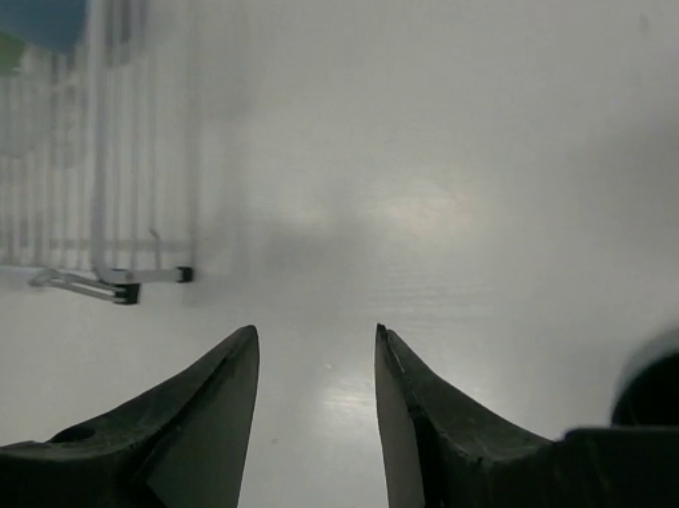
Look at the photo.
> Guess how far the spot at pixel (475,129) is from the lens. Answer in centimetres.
Around 34.5 cm.
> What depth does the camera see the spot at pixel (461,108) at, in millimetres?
Roughly 350 mm.
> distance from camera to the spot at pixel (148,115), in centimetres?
About 48.6 cm.
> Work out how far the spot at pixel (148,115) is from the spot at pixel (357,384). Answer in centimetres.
Best guess: 31.3 cm.
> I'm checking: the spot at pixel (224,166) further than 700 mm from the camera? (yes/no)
No.
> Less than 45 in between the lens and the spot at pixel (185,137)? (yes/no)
Yes.
